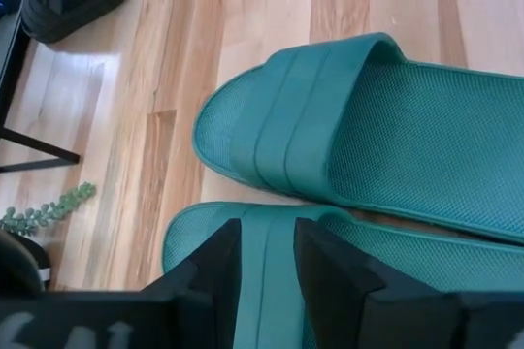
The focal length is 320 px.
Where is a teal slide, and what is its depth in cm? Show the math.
Pixel: (351, 126)
Opposite edges: (367, 209), (400, 50)
Size in pixels = √((400 - 367)² + (209 - 50)²) = 162 px
Physical size ≈ 9.5 cm
Depth = focal length × physical size / size in pixels = 320 × 9.5 / 162 = 18.8 cm
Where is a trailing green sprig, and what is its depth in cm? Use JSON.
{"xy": [21, 223], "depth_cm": 33.8}
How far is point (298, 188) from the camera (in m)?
0.177
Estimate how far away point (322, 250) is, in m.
0.078
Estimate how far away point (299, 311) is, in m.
0.148
